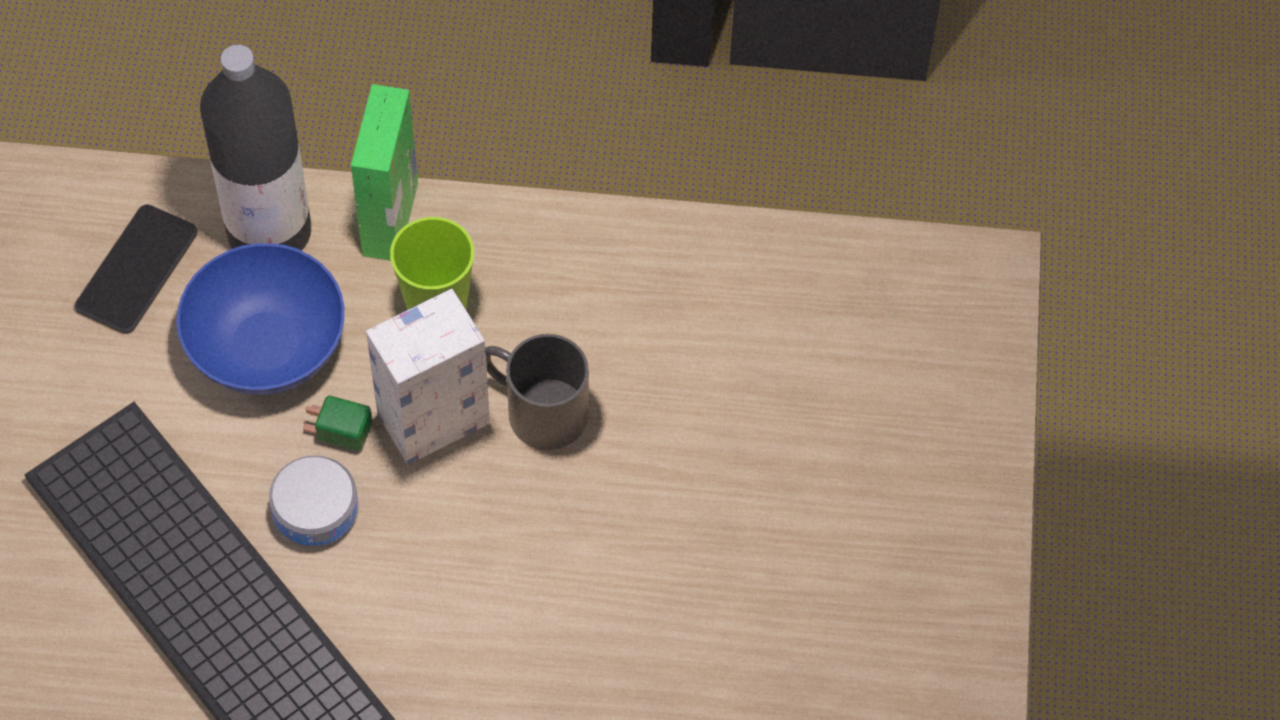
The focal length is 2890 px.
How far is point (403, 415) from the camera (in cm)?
275.9
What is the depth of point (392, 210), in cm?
287.1
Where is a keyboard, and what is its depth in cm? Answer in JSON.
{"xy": [196, 579], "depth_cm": 277.4}
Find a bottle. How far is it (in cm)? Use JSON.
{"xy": [255, 154], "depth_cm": 277.3}
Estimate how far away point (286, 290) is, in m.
2.928
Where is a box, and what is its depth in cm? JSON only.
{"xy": [384, 170], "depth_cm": 280.8}
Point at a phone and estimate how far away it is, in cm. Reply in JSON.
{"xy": [136, 269], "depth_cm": 294.3}
